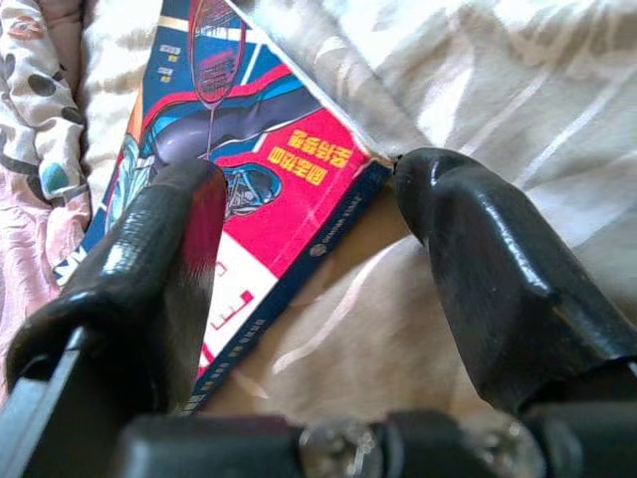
From the camera, how far is pixel column 331, row 63 (meters)? No need to be exact.
0.12 metres
Which is further into the scene, pixel column 153, row 94 or pixel column 602, row 249?
Pixel column 153, row 94
Does pixel column 402, row 100 lie farther from the camera than pixel column 564, row 112? Yes or no?
Yes
Is the camera more than 0.18 metres away from pixel column 342, row 245? Yes or no?
No
What's the range from the camera to pixel column 447, row 77 (meters)? No need to be exact.
0.11 metres
